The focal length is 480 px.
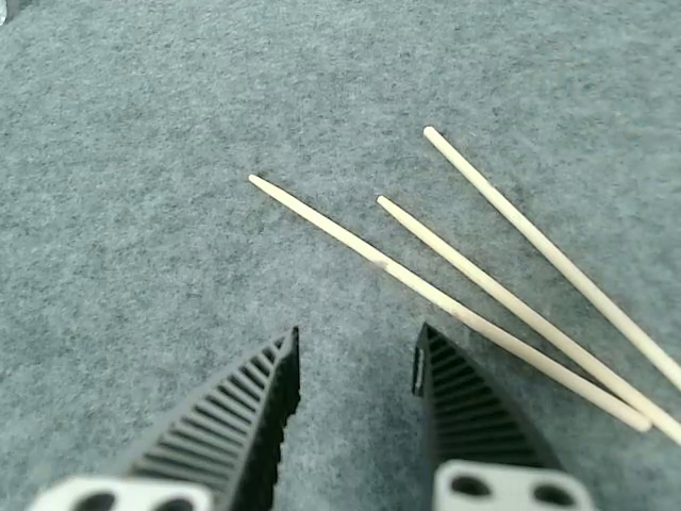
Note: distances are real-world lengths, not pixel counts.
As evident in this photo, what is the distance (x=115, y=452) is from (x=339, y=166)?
0.519 ft

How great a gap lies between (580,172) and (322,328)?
0.14m

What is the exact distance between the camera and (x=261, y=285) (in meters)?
0.21

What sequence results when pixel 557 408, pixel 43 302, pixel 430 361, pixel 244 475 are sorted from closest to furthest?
pixel 244 475 → pixel 430 361 → pixel 557 408 → pixel 43 302

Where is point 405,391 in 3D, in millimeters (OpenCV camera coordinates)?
(25, 51, 182)

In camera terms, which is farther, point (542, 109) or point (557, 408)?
point (542, 109)

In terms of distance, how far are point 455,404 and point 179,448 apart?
53 mm

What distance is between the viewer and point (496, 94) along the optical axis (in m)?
0.25

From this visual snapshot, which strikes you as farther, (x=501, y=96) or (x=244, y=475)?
(x=501, y=96)

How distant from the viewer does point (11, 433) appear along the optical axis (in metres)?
0.19

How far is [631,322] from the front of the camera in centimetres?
18.3

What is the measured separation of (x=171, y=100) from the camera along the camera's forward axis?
0.28 meters

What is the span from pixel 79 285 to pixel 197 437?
16.7 cm

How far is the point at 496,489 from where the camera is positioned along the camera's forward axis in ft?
0.24

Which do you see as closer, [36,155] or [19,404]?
[19,404]

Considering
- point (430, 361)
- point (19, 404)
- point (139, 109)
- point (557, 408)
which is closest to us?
point (430, 361)

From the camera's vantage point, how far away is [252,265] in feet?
0.71

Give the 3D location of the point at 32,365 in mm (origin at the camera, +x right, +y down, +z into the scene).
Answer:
(-132, 47, 208)

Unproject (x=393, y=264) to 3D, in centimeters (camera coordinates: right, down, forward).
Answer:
(2.4, 0.3, 20.7)

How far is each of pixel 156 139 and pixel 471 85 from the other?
174 millimetres

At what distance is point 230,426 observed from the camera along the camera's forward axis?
0.09 metres

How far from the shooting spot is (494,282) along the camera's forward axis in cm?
19.8

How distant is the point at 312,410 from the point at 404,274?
0.07 metres
